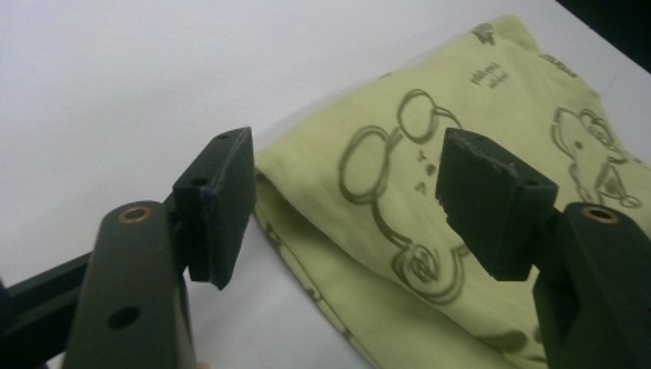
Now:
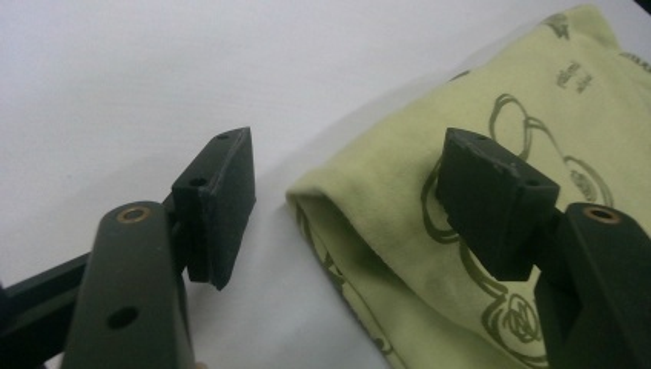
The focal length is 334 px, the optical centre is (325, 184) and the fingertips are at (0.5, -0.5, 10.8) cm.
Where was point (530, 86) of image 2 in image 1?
[444, 83]
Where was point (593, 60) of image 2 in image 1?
[512, 61]
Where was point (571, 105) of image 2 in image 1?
[482, 97]
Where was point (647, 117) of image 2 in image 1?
[555, 107]
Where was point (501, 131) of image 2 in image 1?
[408, 117]
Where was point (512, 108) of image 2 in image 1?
[420, 99]
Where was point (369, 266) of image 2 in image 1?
[301, 230]
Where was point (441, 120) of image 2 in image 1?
[356, 110]
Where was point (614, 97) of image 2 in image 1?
[526, 91]
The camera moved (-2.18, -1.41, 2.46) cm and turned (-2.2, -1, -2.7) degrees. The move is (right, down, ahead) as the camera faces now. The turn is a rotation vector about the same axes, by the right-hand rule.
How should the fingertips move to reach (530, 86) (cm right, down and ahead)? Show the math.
Match in image 1: (444, 83)
Lens distortion: small
Without the rotation = (444, 83) rotated by (2.2, 1, 2.7) degrees = (457, 74)
Disparity in x = 457 - 530 = -73 px
Pixels from centre = 457 - 325 = 132 px
Depth = (focal length * move right - pixels from centre * move ahead) / disparity = (334 * (-2.18) - 132 * 2.46) / (-73) = (-728.12 - 324.72) / (-73) = -1052.84 / (-73) = 14.4 cm
Right of the camera = (x - centre x) * depth / focal length = (530 - 325) * 14.4 / 334 = 8.8 cm
Down from the camera = (y - centre y) * depth / focal length = (86 - 184) * 14.4 / 334 = -4.2 cm
From the fingertips = (right, down, depth) - fingertips = (8.8, -4.2, 14.4) - (0.5, -0.5, 10.8) = (8.3, -3.7, 3.6) cm
Between the fingers? no
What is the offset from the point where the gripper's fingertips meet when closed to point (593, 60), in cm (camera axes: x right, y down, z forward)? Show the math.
Match in image 1: (512, 61)
Lens distortion: small
Without the rotation = (512, 61) rotated by (2.2, 1, 2.7) degrees = (529, 54)
Disparity in x = 529 - 593 = -64 px
Pixels from centre = 529 - 325 = 204 px
Depth = (focal length * move right - pixels from centre * move ahead) / disparity = (334 * (-2.18) - 204 * 2.46) / (-64) = (-728.12 - 501.84) / (-64) = -1229.96 / (-64) = 19.2 cm
Right of the camera ≈ 15.6 cm
Down from the camera ≈ -7.2 cm
From the fingertips = (right, down, depth) - fingertips = (15.6, -7.2, 19.2) - (0.5, -0.5, 10.8) = (15.1, -6.7, 8.4) cm
Between the fingers? no
